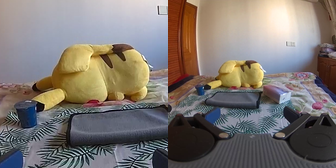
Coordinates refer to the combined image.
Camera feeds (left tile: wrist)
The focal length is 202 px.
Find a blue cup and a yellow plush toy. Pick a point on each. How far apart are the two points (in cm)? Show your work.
Blue cup: at (25, 113), depth ≈ 54.2 cm
Yellow plush toy: at (100, 77), depth ≈ 74.9 cm
Offset in the image plane ≈ 25.3 cm
Depth offset = 74.9 - 54.2 = 20.7 cm
Total distance = √(offset in the image plane² + depth offset²) = √(25.3² + 20.7²) = 32.7 cm
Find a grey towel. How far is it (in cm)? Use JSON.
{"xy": [123, 125], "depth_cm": 51.8}
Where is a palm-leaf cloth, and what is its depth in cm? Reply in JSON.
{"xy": [87, 167], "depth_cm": 38.5}
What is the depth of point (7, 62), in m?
1.749
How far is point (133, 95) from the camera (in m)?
0.789
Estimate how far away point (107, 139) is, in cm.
45.5
